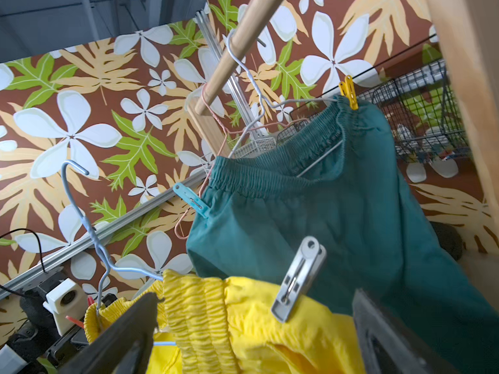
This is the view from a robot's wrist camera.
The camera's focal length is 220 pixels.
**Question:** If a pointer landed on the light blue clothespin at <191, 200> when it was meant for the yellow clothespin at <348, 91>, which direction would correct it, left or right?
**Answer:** right

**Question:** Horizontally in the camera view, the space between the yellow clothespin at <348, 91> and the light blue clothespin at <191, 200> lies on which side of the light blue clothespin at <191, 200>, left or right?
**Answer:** right

